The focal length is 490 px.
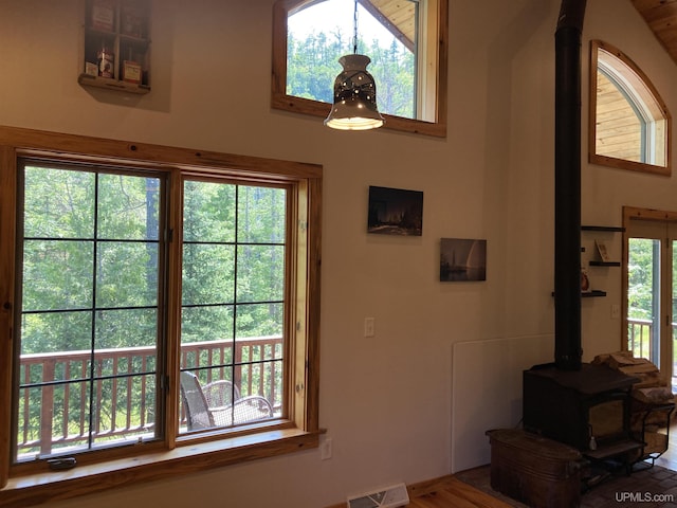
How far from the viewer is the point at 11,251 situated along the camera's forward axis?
6.86 feet

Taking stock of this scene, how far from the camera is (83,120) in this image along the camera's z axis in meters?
2.20

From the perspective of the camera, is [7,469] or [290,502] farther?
[290,502]

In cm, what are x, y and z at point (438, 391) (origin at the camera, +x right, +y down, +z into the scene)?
(66, 91, 326)

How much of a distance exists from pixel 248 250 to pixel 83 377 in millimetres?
1026

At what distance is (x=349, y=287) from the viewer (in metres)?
2.91

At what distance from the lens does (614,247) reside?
423 cm

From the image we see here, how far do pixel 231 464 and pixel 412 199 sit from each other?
1850mm

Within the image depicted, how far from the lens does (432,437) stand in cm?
323

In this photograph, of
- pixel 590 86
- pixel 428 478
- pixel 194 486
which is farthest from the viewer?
pixel 590 86

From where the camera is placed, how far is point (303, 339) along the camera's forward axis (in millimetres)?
2799

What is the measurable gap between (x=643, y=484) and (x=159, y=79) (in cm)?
373

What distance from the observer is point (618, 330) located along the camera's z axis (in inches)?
167

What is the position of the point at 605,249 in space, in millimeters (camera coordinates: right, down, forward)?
(2255, -40, 4156)

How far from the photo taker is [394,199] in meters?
3.05

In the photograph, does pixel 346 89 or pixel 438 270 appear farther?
pixel 438 270

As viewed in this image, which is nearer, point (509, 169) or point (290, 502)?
point (290, 502)

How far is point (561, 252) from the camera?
132 inches

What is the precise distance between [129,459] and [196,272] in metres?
0.96

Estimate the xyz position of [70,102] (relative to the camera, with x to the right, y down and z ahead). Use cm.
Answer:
(-119, -67, 218)

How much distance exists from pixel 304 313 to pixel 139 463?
1096 millimetres

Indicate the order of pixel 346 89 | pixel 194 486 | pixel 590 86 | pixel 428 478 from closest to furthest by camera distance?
1. pixel 346 89
2. pixel 194 486
3. pixel 428 478
4. pixel 590 86

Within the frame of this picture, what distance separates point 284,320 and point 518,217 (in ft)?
6.31
